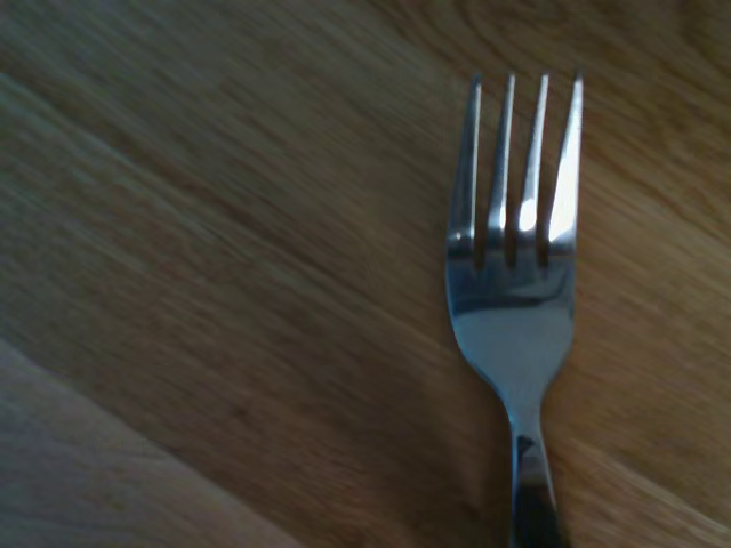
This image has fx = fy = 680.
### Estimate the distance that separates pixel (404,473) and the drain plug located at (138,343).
not visible

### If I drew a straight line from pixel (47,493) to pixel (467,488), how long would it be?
9.0 cm

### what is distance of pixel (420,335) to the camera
15.0 cm

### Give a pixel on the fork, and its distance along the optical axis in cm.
(515,297), 14.6 cm

